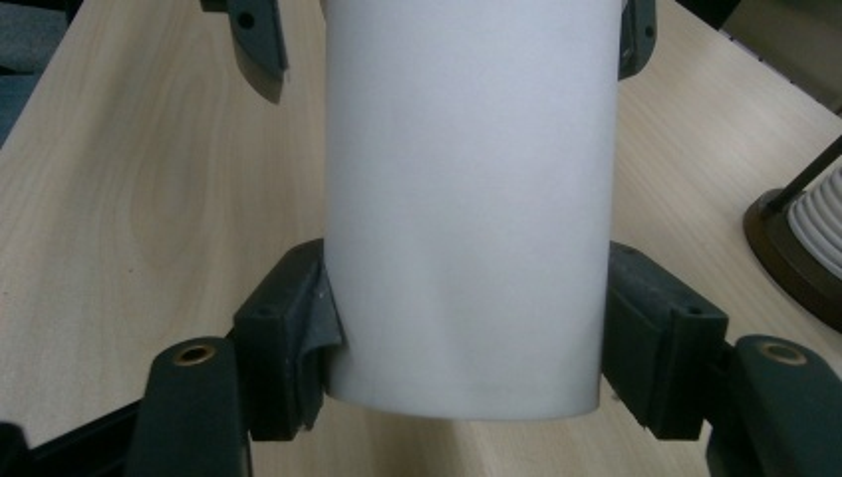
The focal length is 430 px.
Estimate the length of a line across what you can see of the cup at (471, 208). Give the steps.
Physical size: about 4.9 cm
Edges: (328, 207), (610, 210)
Apparent size = sqrt((610 - 328)^2 + (210 - 207)^2) = 282 px
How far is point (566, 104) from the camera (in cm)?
6.5
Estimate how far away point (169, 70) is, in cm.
22.3
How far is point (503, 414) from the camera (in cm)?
6.7
